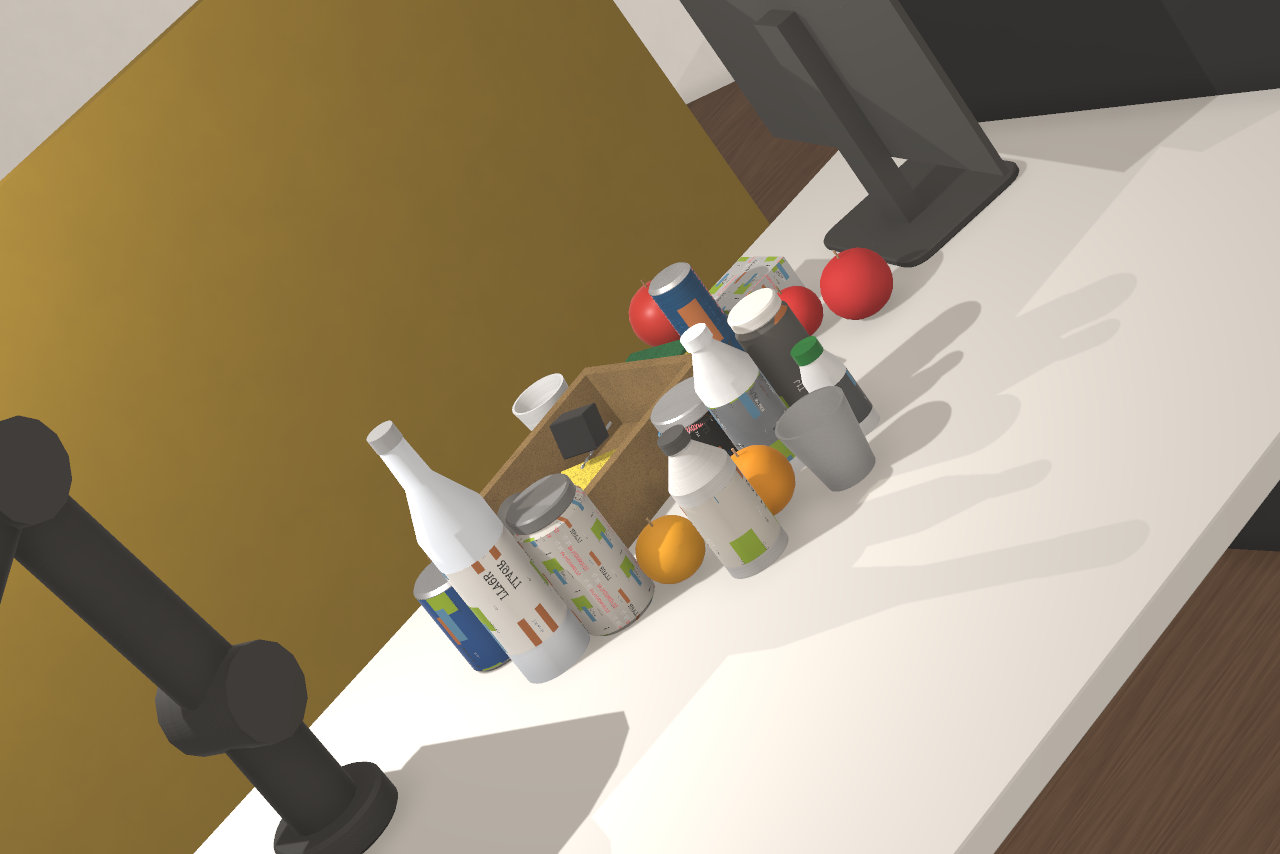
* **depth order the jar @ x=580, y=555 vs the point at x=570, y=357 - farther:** The point at x=570, y=357
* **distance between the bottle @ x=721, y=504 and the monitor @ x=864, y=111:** 58 centimetres
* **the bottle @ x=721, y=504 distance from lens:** 279 centimetres
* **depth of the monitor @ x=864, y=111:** 317 centimetres
